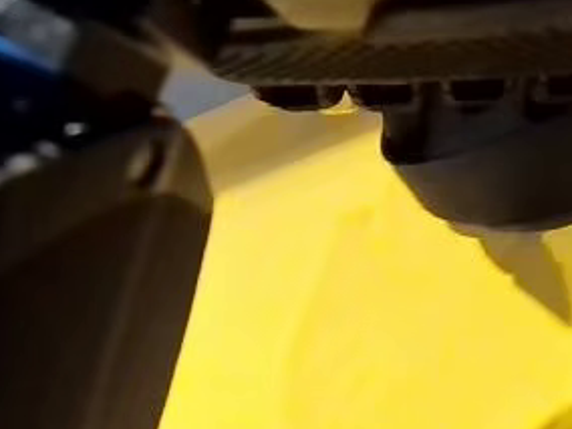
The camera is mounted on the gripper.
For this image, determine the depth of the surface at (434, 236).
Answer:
212 mm
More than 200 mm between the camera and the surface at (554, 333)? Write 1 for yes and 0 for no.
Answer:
0
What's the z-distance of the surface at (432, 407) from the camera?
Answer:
153 mm
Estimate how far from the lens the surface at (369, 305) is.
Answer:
201 mm
